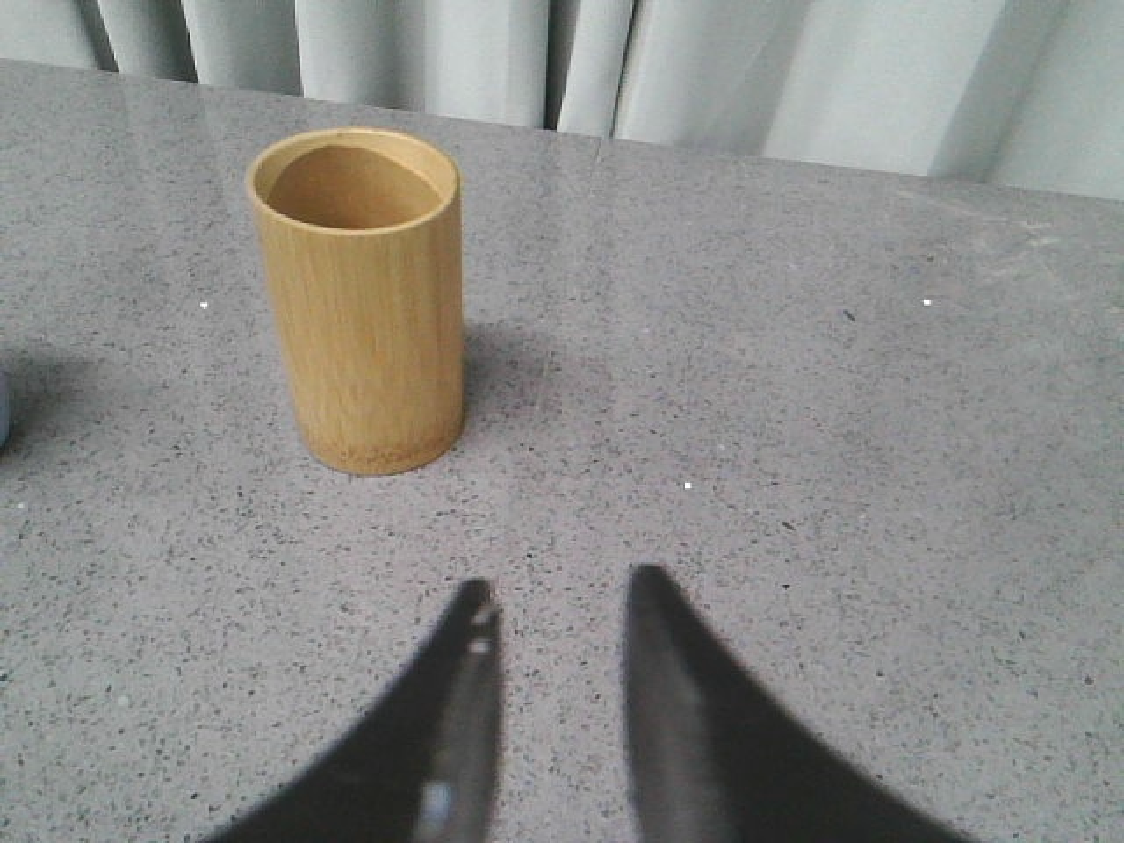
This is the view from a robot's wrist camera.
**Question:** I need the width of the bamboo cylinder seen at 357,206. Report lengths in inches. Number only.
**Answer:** 2.8

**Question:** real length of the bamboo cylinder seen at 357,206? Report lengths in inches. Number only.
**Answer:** 5.7

